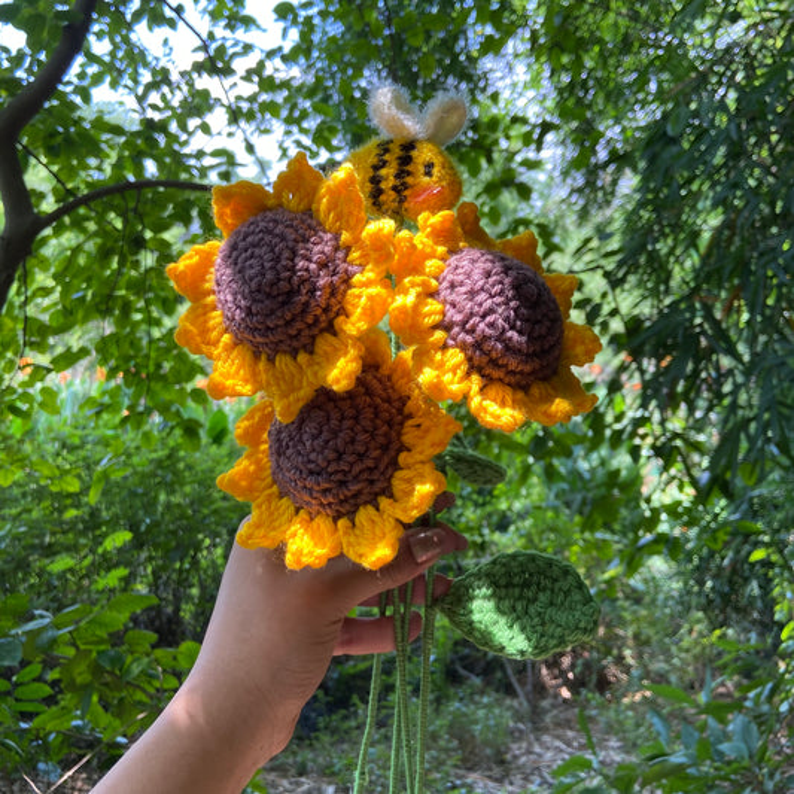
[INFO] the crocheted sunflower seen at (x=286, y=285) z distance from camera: 55.2 cm
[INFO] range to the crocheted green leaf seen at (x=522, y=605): 61.0 cm
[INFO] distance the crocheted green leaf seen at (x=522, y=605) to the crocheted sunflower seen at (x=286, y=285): 20.4 cm
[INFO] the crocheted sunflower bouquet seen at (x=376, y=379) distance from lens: 58.2 cm
